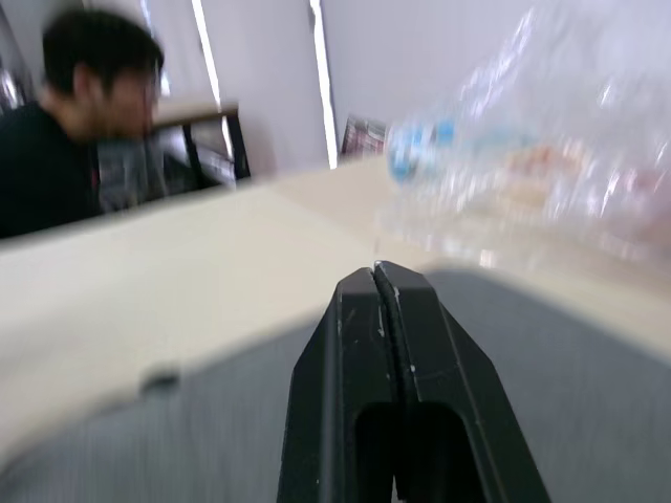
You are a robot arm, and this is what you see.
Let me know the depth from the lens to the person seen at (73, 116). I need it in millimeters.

~871 mm

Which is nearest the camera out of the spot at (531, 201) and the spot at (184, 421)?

The spot at (184, 421)

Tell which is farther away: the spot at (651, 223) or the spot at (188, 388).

The spot at (651, 223)

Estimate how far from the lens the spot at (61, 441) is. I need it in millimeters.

~220 mm

